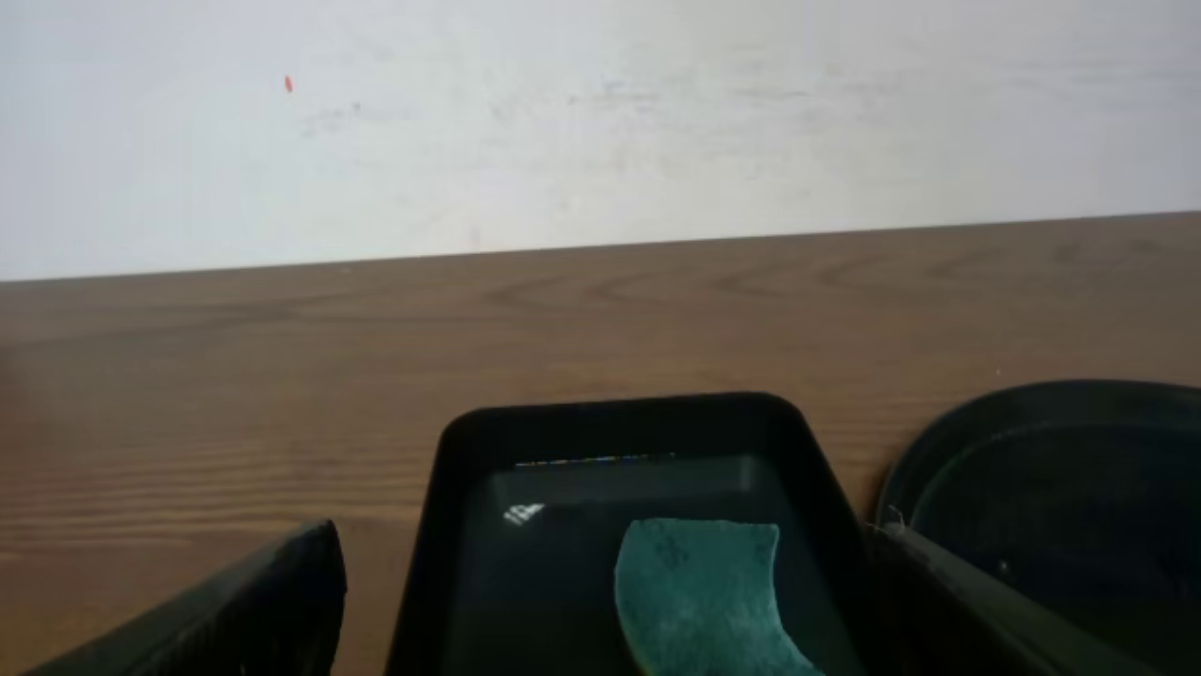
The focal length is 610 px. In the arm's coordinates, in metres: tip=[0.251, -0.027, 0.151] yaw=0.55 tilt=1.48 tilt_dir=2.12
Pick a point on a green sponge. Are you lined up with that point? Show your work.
Green sponge: at (699, 613)
Where the gripper would land if lowered straight down: below the picture
Error right in the picture ≈ 0.036 m
Error up in the picture ≈ 0.084 m
Picture right, in the arm's axes = (cos(yaw), sin(yaw)) = (cos(0.55), sin(0.55)) = (0.853, 0.523)
Picture up, in the arm's axes = (-sin(yaw), cos(yaw)) = (-0.523, 0.853)
Move = error right * picture right + error up * picture up = 0.036 * (0.853, 0.523) + 0.084 * (-0.523, 0.853) = (-0.013, 0.090) m
New position = tip + move = (0.251, -0.027) + (-0.013, 0.090) = (0.238, 0.063) m
Length of the move = sqrt((-0.013)^2 + 0.090^2) = 0.091 m
Lined up (within 0.02 m)? 0.091 >= 0.02, so no
